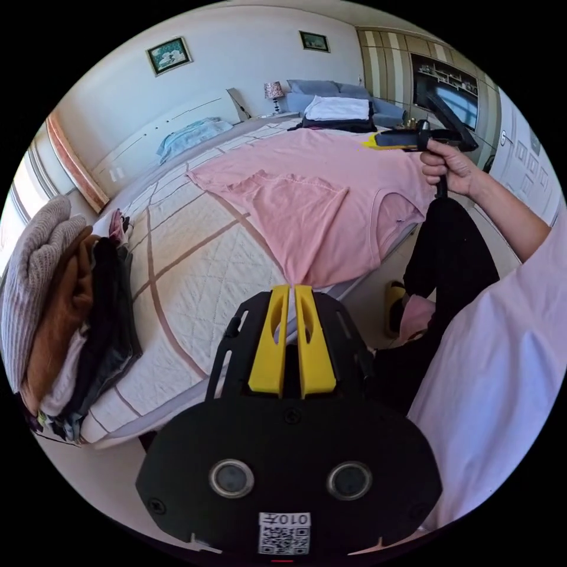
From the camera, how far is the pink short sleeve @ (307, 195)? (in mm)
Answer:
294 mm
From the camera, how far is the bed @ (195, 260)? (in mm)
Answer:
266 mm
From the camera, how far is the surface at (145, 335)? (in mm)
Answer:
220 mm
From the camera, how far is the surface at (371, 292)? (in mm)
Answer:
906 mm
From the camera, how far is the surface at (230, 309)? (in mm)
Answer:
233 mm
From the camera, how far is the surface at (406, 168)? (in mm)
Answer:
332 mm
the surface at (311, 305) or the surface at (310, 200) nearer to camera
Answer:
The surface at (311, 305)
